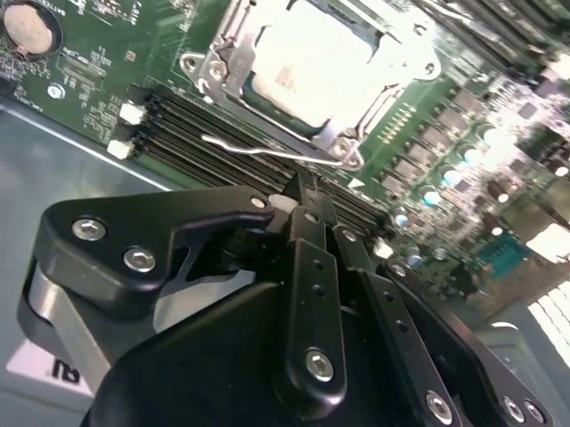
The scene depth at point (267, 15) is 144mm.
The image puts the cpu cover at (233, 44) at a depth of 152mm.
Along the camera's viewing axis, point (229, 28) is 148mm out.
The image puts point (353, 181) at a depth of 192mm.
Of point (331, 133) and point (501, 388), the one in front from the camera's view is point (501, 388).
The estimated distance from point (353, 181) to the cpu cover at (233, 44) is 91mm.
